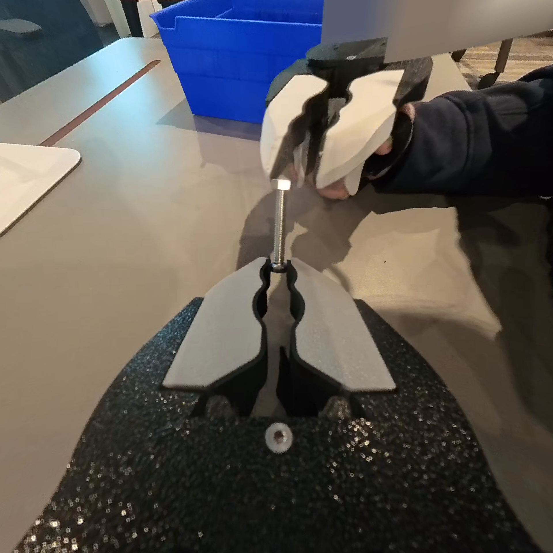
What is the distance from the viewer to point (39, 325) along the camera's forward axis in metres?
0.17

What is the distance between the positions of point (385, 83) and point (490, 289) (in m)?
0.17

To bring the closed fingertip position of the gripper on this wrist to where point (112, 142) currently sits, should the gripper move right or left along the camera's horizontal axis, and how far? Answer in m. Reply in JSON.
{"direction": "left", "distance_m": 0.223}

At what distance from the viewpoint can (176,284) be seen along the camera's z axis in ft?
0.63

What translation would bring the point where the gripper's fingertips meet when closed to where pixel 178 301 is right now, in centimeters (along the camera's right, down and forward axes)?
(-7.8, 2.9, 3.8)

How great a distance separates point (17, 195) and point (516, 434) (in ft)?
1.53

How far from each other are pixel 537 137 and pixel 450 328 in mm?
192

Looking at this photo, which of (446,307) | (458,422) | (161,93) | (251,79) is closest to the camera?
(458,422)

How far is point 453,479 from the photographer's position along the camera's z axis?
47 mm

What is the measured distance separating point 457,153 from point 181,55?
333 millimetres

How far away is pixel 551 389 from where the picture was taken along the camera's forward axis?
143 millimetres

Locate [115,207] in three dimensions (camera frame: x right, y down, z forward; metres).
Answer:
(-0.169, -0.072, 0.243)

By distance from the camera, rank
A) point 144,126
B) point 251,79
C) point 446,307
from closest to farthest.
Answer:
point 446,307 < point 251,79 < point 144,126

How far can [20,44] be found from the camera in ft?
2.09

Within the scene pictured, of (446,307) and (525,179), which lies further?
(525,179)

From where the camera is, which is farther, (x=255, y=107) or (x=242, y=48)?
(x=255, y=107)

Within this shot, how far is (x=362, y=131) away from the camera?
4.36 inches

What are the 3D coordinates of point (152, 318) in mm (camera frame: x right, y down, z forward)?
(-93, 32, 175)

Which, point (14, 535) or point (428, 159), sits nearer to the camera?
point (14, 535)

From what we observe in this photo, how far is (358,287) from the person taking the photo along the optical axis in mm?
186

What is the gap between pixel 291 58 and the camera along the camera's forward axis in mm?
253

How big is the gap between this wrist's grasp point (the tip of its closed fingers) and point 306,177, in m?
0.16

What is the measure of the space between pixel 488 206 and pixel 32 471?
40.2 centimetres

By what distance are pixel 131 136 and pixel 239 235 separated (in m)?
0.25

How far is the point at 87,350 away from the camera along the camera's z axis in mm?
162

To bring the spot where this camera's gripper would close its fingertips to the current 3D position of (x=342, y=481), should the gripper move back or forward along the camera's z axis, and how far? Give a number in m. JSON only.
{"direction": "back", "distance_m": 0.100}

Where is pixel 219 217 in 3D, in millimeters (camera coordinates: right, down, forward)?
(-57, -60, 233)
